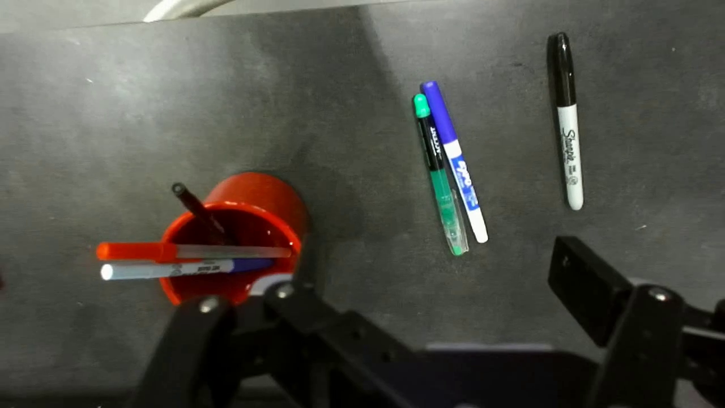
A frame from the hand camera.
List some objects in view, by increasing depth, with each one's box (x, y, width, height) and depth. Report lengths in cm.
- blue dry-erase marker: [101, 258, 173, 22], 21.5 cm
- orange pen: [96, 242, 196, 21], 23.0 cm
- red cup: [160, 172, 148, 133], 25.1 cm
- black Sharpie marker: [554, 32, 30, 178], 29.0 cm
- blue dry-erase marker: [421, 81, 67, 162], 30.1 cm
- green highlighter pen: [413, 94, 55, 162], 32.0 cm

